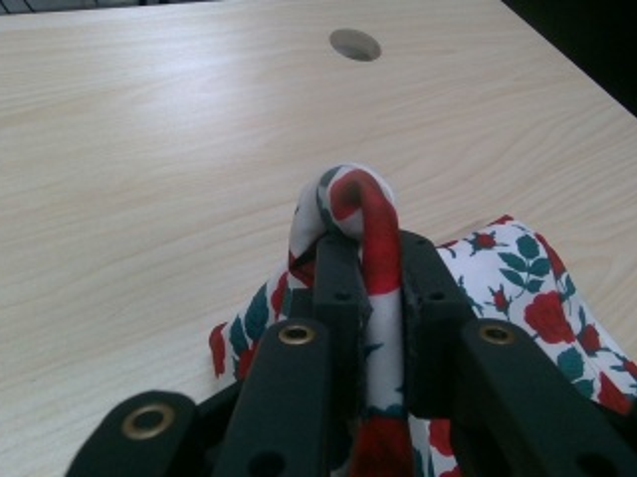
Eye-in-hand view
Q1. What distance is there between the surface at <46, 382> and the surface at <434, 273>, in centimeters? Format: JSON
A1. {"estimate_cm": 19.5}

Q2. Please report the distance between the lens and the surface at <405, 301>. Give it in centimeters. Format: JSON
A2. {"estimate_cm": 8.5}

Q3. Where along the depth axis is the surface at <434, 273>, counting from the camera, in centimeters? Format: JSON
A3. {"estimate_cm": 8.5}

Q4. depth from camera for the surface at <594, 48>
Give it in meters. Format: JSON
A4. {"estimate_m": 0.538}

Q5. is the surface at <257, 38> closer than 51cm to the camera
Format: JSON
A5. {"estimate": true}

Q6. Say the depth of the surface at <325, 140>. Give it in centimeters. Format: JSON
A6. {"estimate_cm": 32.3}

